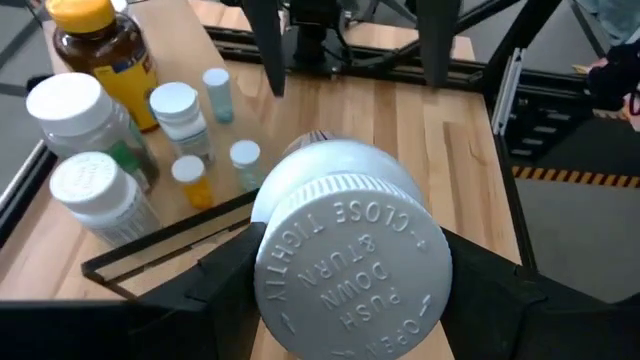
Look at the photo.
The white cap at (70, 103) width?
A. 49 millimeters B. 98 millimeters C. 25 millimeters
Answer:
A
